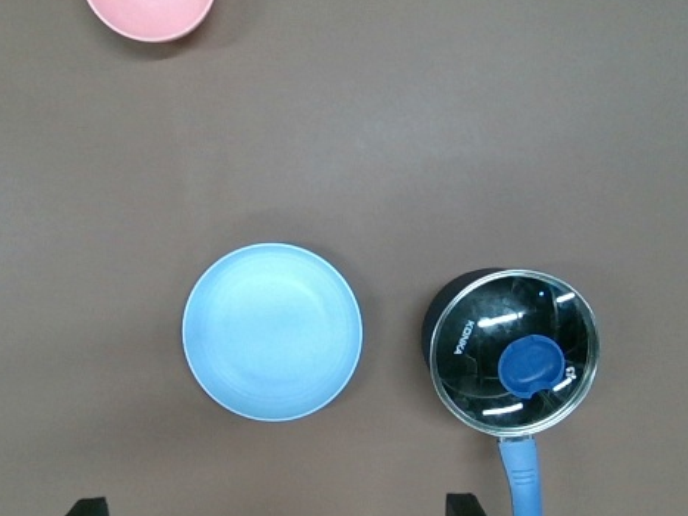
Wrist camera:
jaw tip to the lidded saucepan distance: 17.0 inches
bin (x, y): no bin visible
